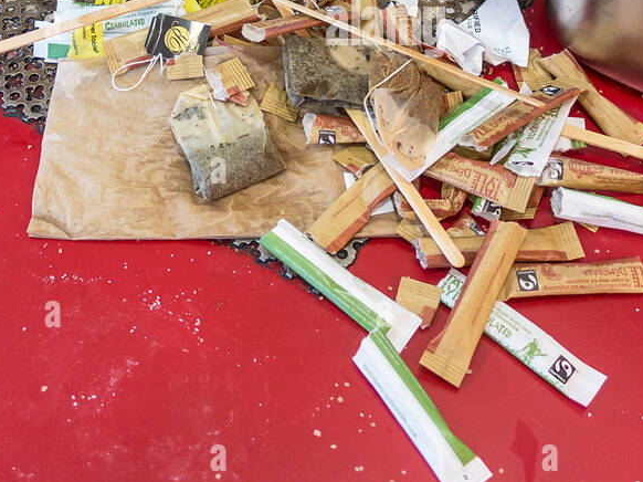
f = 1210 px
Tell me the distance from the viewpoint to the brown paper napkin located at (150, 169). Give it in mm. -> Somewhere near 428 mm.
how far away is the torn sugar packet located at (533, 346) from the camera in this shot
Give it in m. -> The torn sugar packet located at (533, 346) sits about 0.390 m away.
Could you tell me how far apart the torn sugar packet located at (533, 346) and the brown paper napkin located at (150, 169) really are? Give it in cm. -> My estimate is 14.7 cm.
